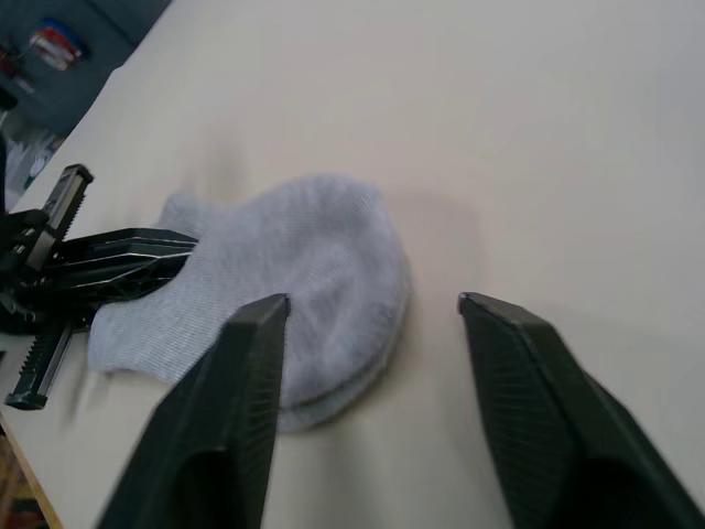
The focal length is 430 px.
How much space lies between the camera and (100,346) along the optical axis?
192 millimetres

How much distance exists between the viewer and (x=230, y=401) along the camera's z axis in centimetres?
6.3

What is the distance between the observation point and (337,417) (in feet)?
0.37

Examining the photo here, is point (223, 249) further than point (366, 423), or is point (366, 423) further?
point (223, 249)

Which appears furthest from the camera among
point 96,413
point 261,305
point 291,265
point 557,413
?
point 96,413

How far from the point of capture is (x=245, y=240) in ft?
0.52

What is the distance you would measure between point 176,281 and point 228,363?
12.5cm

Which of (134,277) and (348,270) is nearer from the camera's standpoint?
(348,270)

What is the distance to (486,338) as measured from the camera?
8.4cm

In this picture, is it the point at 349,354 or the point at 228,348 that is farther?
the point at 349,354

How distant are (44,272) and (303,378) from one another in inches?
6.16

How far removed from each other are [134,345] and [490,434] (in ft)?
0.49

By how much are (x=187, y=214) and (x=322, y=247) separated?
0.10 m

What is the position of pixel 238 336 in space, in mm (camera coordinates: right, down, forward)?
(-19, 13, 74)

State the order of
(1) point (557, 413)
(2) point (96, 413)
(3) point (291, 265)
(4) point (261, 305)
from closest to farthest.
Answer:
(1) point (557, 413), (4) point (261, 305), (3) point (291, 265), (2) point (96, 413)

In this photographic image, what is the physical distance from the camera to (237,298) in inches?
5.92

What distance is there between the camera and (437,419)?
9.9 centimetres

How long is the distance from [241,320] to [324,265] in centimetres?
4.6

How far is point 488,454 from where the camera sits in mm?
88

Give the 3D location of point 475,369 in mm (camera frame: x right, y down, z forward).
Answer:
(26, 23, 91)

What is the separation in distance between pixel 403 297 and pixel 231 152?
0.618ft

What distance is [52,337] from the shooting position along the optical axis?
0.20m

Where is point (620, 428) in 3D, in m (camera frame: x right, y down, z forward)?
(0.038, 0.024, 0.060)
